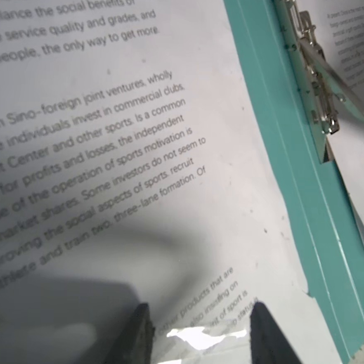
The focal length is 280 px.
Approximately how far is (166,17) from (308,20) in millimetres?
88

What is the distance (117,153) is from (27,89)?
3.2 centimetres

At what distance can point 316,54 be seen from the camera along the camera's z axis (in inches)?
5.59

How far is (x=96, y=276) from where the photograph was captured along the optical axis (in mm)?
94

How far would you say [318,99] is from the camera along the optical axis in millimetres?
145

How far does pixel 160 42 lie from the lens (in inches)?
4.18

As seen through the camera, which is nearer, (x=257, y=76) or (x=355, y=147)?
(x=257, y=76)

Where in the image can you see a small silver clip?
(313, 84)

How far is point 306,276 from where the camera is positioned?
5.62 inches

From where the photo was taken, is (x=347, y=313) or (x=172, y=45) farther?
(x=347, y=313)

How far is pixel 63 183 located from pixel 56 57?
0.122ft

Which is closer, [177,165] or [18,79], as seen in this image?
[18,79]

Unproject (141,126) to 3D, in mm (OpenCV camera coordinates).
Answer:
(-14, -19, 102)

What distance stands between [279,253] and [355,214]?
2.78 inches

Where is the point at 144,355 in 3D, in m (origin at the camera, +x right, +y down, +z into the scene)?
(-0.011, 0.048, 0.088)

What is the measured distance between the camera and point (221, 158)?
0.119 metres

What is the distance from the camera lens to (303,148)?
14.6cm

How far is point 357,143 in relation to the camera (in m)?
0.171
